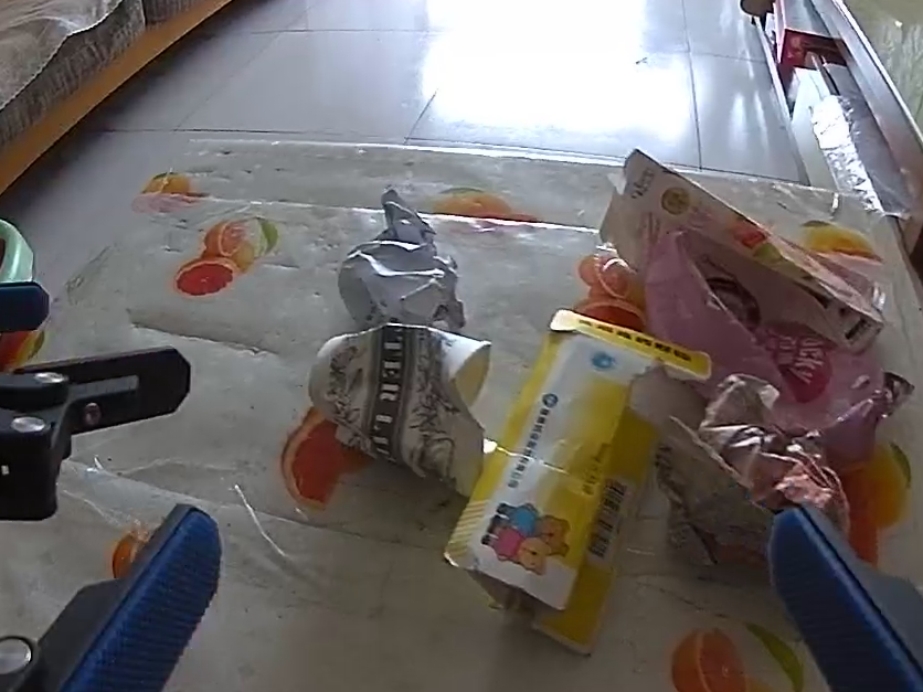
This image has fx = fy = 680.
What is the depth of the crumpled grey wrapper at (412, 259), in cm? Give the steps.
Physical size ≈ 5.4 cm
Edges: (345, 257), (454, 261)
Size in the image = √((454 − 345)² + (261 − 257)²) = 109 px
Distance from the camera = focal length × physical size ÷ size in the image = 680 × 5.4 ÷ 109 = 33.7 cm
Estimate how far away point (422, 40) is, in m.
1.717
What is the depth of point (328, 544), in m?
0.271
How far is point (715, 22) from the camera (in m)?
1.835
